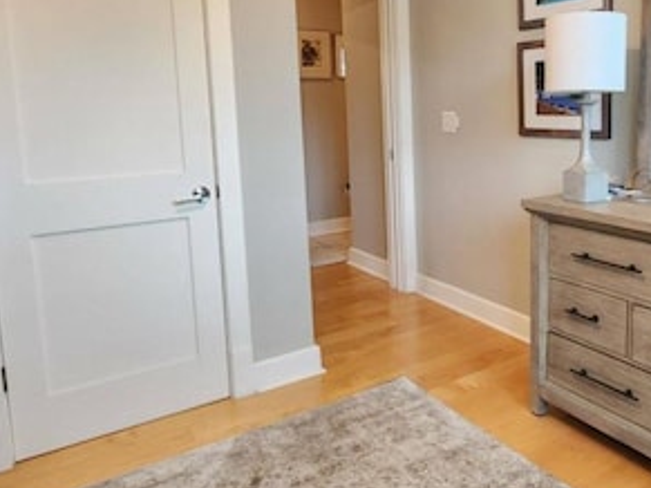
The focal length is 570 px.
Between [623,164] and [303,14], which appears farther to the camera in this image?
[303,14]

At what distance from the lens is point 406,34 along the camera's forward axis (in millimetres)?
3426

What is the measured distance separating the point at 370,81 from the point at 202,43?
1888mm

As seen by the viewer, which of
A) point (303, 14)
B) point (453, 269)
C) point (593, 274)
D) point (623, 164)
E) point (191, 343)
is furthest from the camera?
point (303, 14)

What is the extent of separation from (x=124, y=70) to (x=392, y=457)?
5.84 ft

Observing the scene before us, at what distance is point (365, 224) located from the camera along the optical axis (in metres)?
4.59

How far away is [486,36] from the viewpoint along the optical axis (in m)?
2.88

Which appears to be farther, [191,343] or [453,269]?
[453,269]

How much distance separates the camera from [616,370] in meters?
1.89

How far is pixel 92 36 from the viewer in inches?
91.6

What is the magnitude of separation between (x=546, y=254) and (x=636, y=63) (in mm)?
887

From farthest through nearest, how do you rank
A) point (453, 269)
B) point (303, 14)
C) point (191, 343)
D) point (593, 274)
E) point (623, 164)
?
1. point (303, 14)
2. point (453, 269)
3. point (191, 343)
4. point (623, 164)
5. point (593, 274)

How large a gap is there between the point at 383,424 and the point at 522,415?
0.57m

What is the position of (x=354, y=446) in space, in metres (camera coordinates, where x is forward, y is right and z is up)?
(2.29, 0.14, -0.75)

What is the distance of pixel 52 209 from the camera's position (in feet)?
7.91

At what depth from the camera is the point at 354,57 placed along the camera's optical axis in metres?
4.22

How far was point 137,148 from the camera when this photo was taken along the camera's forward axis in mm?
2474

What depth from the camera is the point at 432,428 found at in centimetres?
231

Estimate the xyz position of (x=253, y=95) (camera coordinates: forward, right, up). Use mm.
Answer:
(2596, -286, 669)

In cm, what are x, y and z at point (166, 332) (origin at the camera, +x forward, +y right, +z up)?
(267, -61, -34)

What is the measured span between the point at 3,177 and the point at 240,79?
0.91 meters

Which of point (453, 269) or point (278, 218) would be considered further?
point (453, 269)

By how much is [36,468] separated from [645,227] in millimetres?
2328
